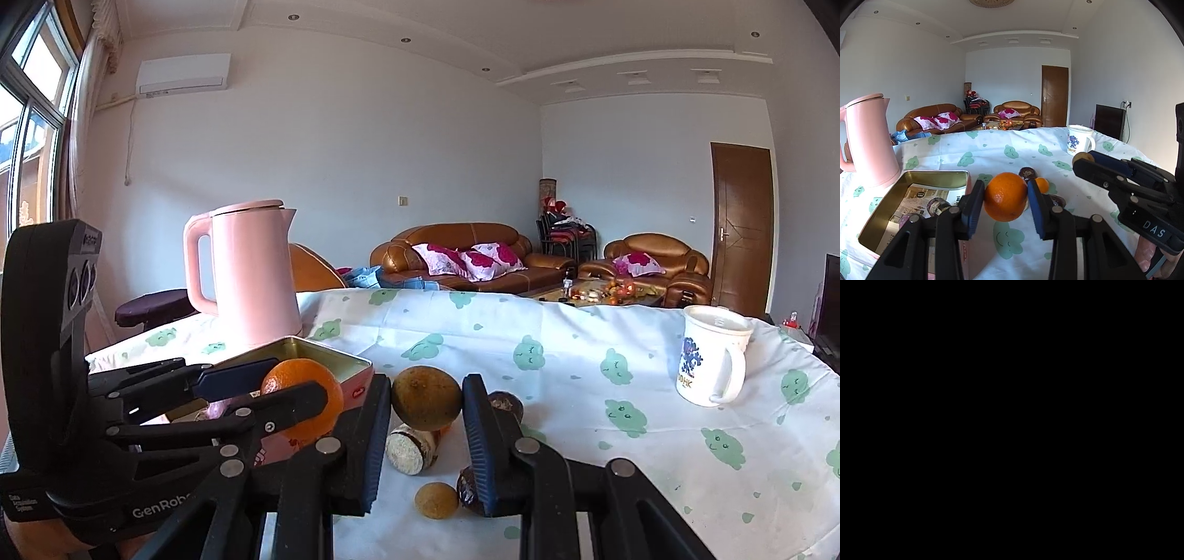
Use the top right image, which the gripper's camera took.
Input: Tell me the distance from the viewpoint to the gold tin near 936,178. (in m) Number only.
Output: 0.241
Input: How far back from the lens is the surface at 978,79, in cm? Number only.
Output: 427.5
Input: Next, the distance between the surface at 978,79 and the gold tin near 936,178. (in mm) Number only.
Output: 4663
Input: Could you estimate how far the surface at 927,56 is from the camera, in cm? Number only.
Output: 239.7
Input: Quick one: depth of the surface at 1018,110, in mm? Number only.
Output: 3861
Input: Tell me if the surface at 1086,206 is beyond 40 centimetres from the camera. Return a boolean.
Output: False
